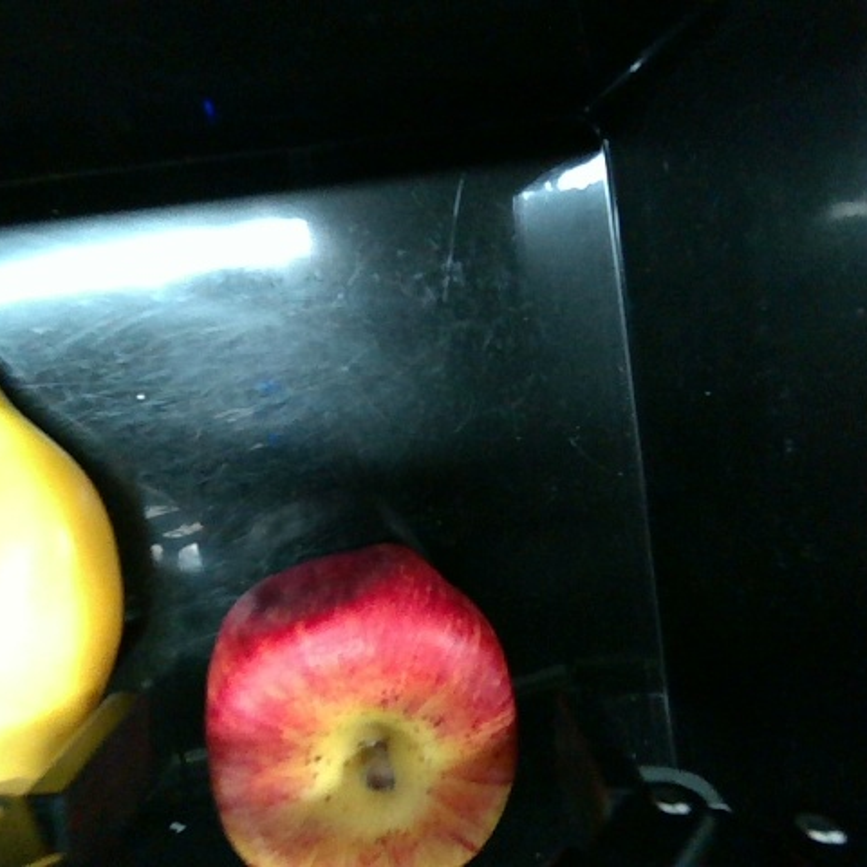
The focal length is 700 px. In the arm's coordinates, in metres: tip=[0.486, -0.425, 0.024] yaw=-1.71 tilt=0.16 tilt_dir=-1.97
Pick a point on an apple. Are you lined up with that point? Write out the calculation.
Apple: at (362, 710)
Where the gripper would land: (357, 706)
Offset right in the picture ≈ -0.001 m
Offset up in the picture ≈ 0.016 m
Picture right, in the arm's axes = (cos(yaw), sin(yaw)) = (cos(-1.71), sin(-1.71)) = (-0.139, -0.990)
Picture up, in the arm's axes = (-sin(yaw), cos(yaw)) = (0.990, -0.139)
Move = offset right × picture right + offset up × picture up = -0.001 × (-0.139, -0.990) + 0.016 × (0.990, -0.139) = (0.016, -0.001) m
Goal = tip + move = (0.486, -0.425) + (0.016, -0.001) = (0.502, -0.426) m
Distance to move = √(0.016² + (-0.001)²) = 0.016 m
Lined up (within 0.02 m)? 0.016 < 0.02, so yes
